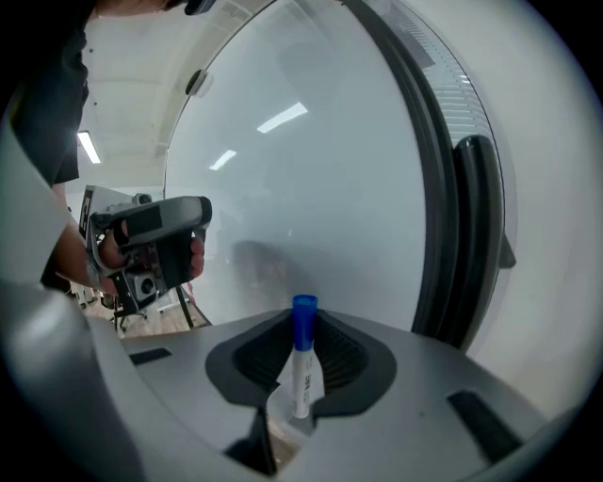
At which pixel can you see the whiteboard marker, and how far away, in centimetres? column 301, row 362, 10.0 cm
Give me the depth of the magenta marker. Not visible
